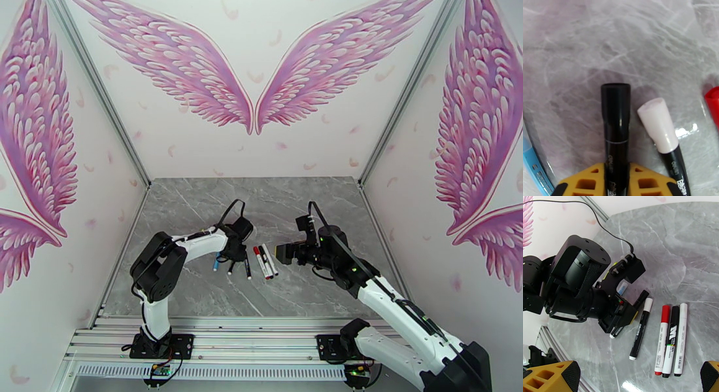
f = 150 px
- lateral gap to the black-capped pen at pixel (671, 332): Right 6 cm.
